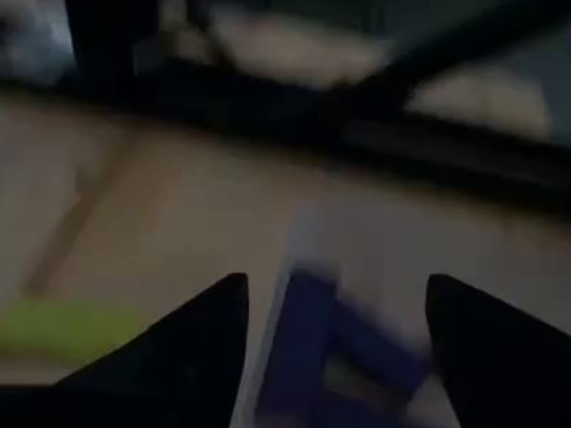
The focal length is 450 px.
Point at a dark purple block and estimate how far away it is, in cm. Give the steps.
Pixel: (393, 367)
Opposite edges: (360, 369), (385, 335)
Size in pixels = √((385 - 360)² + (369 - 335)²) = 42 px
Actual size ≈ 1.8 cm
Depth = focal length · actual size / size in pixels = 450 · 1.8 / 42 = 19.3 cm
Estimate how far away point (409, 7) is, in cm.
204.2
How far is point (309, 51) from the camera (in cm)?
36.5
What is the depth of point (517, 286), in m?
0.26
